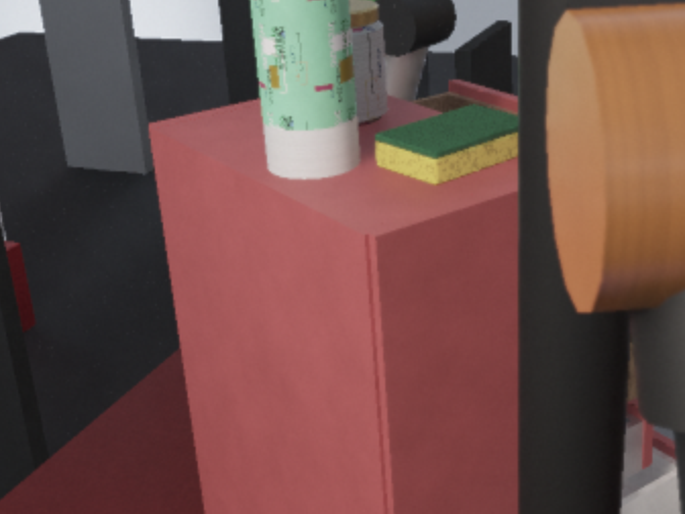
distance from camera to the bottle seen at <300, 1>?
=> 84.7 cm
Distance of the sponge seen at <449, 143> from the lens?
=> 87.2 cm
From the camera's point of view, is the spot at <388, 353> or the spot at <361, 100> farther away?
=> The spot at <361, 100>
More than 30 cm between the camera and the spot at <553, 247>? (Y/N)
=> Y
What is the depth value of the spot at <231, 115>?
=> 108.5 cm
How far is the spot at <655, 464> from where the picture was taken?
=> 116.6 cm
Measure how far the bottle seen at <300, 1> and the sponge seen at <449, 143> are from each other.
=> 15.6 cm
how far away is the spot at <620, 19> from the camera in this shot
=> 27.8 cm
